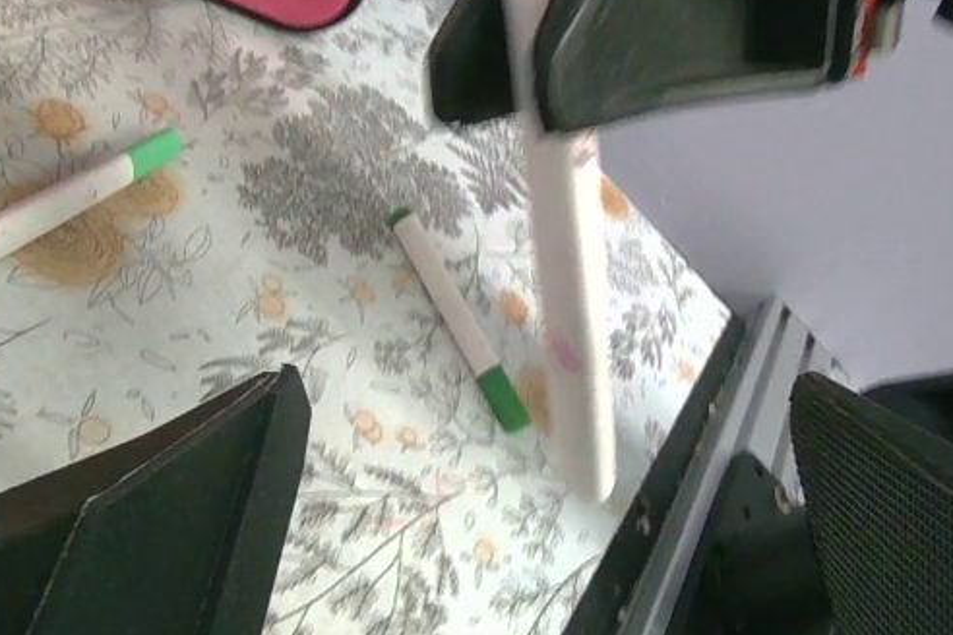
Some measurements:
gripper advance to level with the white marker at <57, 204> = 11.9 cm
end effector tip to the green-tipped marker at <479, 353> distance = 23.9 cm
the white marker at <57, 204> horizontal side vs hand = Left
